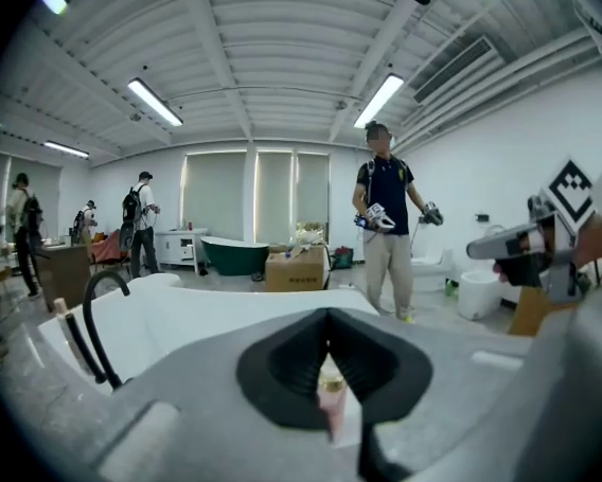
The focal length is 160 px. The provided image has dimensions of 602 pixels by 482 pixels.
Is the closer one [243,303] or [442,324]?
[243,303]

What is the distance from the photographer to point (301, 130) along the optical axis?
275.6 centimetres

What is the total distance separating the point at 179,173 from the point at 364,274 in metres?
4.282

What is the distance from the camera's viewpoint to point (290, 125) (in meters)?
2.612

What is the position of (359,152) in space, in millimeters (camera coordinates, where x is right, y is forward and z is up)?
(1322, 3194, 2057)

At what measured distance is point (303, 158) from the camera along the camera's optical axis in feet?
10.438

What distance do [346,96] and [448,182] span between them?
1938 mm

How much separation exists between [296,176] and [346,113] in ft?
5.170

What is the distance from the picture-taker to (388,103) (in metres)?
1.660

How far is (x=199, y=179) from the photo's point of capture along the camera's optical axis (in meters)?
3.010

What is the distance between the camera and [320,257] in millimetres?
1962

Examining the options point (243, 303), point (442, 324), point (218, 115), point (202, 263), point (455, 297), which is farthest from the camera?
point (202, 263)

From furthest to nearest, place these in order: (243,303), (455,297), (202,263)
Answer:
(202,263) → (455,297) → (243,303)

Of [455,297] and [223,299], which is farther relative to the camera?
[455,297]

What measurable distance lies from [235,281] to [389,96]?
3316 millimetres

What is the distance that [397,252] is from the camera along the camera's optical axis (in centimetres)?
109.3

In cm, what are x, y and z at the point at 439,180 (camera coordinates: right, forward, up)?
(217.7, 188.0, 94.5)

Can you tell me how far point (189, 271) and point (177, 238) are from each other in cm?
63.6

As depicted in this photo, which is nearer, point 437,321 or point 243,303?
point 243,303

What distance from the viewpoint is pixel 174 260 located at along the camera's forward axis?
267.5 centimetres

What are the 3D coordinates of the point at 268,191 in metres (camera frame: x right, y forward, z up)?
(-0.675, 3.182, 1.014)

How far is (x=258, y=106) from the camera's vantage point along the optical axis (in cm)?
204.2

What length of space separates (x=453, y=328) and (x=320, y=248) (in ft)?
5.472
